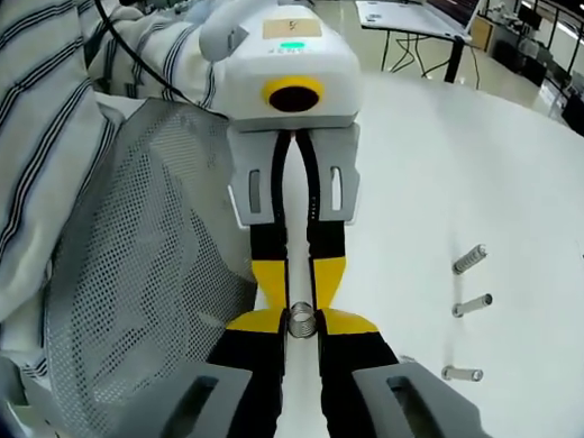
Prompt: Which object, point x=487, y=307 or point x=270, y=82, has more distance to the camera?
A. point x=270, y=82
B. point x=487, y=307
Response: B

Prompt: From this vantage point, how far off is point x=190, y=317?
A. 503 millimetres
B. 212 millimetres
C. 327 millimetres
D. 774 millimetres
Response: B

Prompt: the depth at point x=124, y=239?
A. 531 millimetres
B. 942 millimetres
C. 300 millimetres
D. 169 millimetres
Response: D

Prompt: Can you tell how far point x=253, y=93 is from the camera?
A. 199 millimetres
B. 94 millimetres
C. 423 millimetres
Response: B

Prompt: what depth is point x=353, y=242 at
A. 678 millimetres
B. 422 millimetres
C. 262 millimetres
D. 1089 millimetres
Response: C

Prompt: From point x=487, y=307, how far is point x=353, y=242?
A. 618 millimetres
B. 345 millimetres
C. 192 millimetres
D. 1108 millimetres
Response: C

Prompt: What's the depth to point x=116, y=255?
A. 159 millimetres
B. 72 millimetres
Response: A

